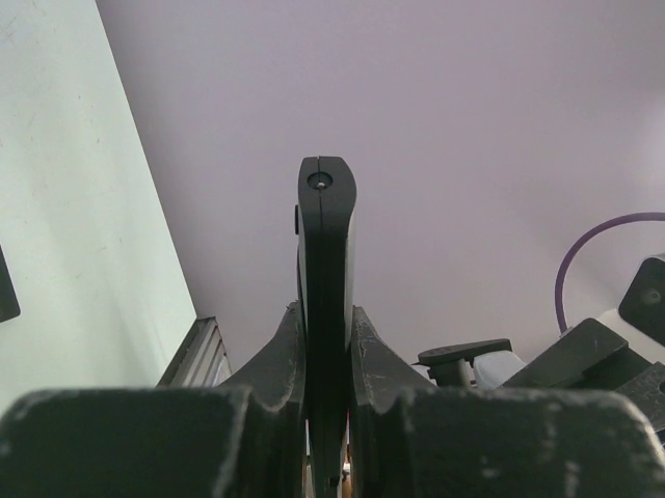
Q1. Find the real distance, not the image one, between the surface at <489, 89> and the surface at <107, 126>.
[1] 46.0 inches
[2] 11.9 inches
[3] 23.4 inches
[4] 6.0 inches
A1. [3] 23.4 inches

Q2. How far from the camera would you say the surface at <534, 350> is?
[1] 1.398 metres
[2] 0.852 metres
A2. [2] 0.852 metres

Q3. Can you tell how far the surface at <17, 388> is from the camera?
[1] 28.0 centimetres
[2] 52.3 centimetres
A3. [1] 28.0 centimetres

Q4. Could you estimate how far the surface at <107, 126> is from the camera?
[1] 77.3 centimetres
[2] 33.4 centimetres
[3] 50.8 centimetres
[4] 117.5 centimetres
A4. [3] 50.8 centimetres

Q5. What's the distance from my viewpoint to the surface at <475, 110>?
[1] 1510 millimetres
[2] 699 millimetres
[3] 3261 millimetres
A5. [2] 699 millimetres

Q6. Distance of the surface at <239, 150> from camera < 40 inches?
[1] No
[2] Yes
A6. [2] Yes

